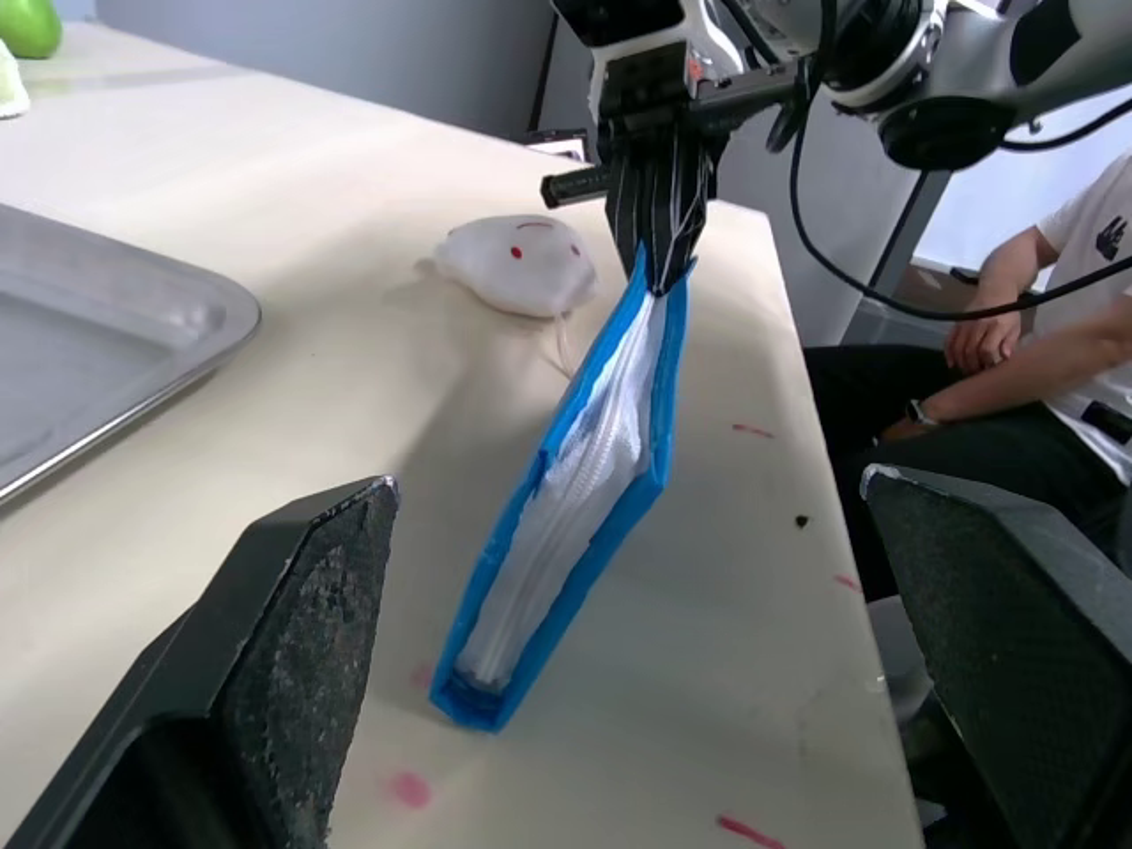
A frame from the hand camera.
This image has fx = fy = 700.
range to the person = 99 centimeters.
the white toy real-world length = 9 centimeters.
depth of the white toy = 37 centimeters.
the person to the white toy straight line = 94 centimeters.
